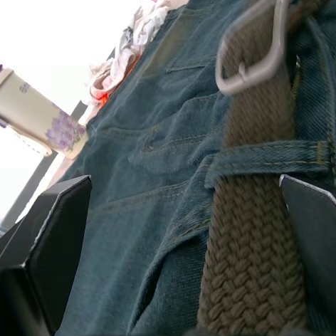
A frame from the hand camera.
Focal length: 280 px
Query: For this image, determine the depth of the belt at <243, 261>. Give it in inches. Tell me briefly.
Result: From where the picture was taken, the belt at <243, 261> is about 3.3 inches away.
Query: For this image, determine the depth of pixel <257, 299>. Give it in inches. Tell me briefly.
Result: From where the picture was taken, pixel <257, 299> is about 3.0 inches away.
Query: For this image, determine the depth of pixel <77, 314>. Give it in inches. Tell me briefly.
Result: From where the picture was taken, pixel <77, 314> is about 7.4 inches away.
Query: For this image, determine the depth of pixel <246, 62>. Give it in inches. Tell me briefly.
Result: From where the picture was taken, pixel <246, 62> is about 5.4 inches away.
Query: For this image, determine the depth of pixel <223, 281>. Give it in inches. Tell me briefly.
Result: From where the picture was taken, pixel <223, 281> is about 3.3 inches away.
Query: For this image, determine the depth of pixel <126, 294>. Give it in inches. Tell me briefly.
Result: From where the picture was taken, pixel <126, 294> is about 6.2 inches away.
